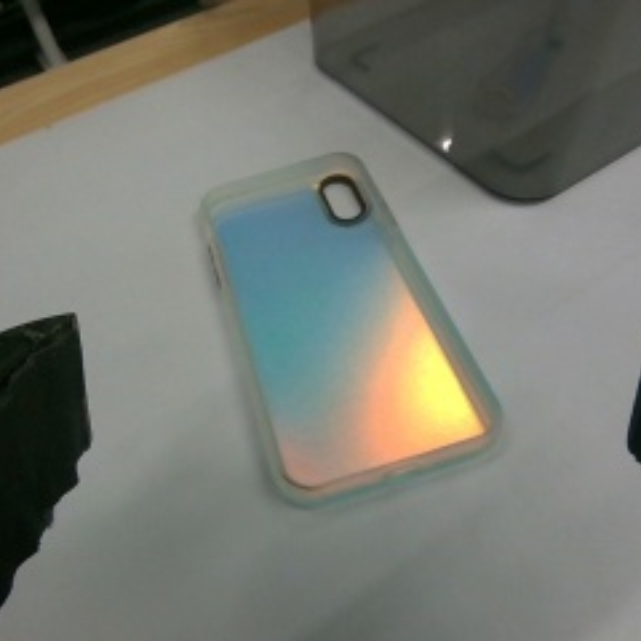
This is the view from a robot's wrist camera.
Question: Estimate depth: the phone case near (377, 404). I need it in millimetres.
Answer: Close to 197 mm.

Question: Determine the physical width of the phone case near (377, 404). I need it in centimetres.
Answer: Around 7.5 cm, I'd say.

